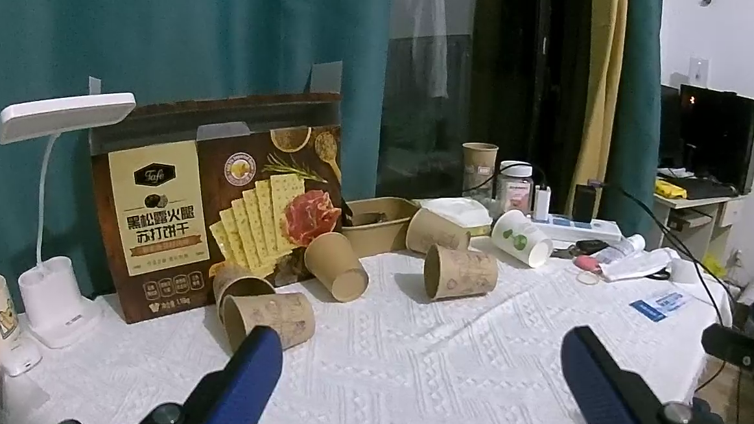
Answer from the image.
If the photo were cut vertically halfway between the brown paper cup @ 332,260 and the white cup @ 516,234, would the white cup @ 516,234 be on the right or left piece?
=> right
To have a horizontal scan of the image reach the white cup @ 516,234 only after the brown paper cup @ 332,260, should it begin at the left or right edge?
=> left
